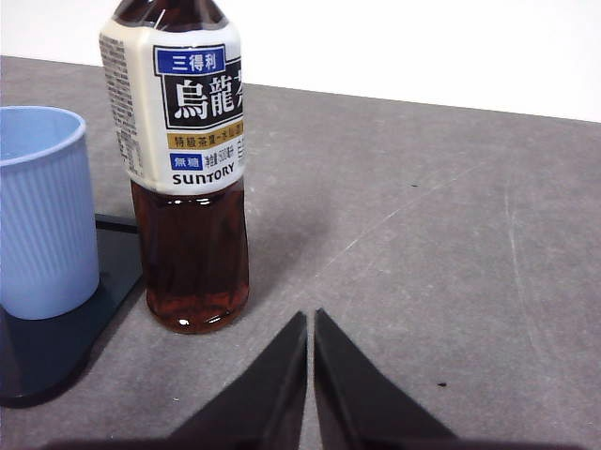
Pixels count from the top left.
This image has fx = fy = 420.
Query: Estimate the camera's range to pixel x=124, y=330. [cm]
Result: 25.5 centimeters.
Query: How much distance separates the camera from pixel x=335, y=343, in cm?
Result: 9.9 centimeters.
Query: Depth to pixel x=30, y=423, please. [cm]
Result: 20.4 centimeters.
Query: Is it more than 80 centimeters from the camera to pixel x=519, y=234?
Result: No.
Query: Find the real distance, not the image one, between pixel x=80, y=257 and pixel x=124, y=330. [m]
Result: 0.051 meters.
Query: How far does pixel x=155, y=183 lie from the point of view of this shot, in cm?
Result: 20.1 centimeters.
